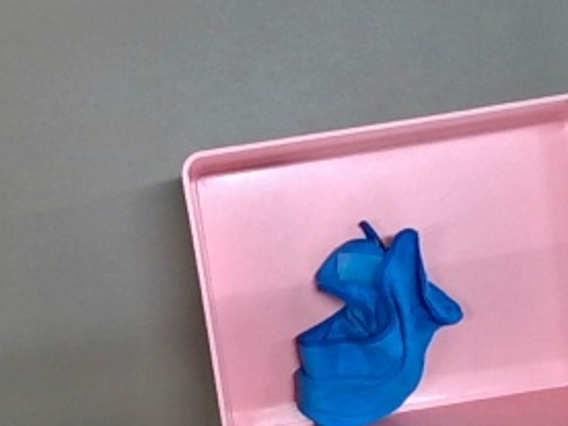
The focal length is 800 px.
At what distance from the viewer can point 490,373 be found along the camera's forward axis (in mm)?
664

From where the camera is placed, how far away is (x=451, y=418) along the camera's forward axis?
2.080 ft

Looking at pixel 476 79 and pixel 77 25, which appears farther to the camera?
pixel 476 79

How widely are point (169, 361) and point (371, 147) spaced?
0.232 meters

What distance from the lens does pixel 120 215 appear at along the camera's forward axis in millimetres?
625

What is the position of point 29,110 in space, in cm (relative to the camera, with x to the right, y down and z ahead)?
(-19.9, -8.1, 61.4)

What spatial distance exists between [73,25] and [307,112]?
19.4 centimetres

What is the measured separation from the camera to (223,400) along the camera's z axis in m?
0.555

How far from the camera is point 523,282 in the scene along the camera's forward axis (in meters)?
0.665

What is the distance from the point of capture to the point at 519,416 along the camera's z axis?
0.625 meters

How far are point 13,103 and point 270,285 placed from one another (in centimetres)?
24.8

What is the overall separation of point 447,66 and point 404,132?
0.084 m

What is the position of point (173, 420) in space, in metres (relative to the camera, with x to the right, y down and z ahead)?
(-0.090, 0.170, 0.633)

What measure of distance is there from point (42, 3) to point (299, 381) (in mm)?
359

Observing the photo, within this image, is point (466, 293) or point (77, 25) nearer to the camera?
point (77, 25)

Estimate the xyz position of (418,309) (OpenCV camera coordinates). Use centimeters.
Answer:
(10.2, 7.6, 63.1)

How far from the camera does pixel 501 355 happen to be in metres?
0.664

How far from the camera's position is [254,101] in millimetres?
636

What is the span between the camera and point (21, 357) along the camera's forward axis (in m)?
0.616

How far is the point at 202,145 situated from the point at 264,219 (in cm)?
7.6
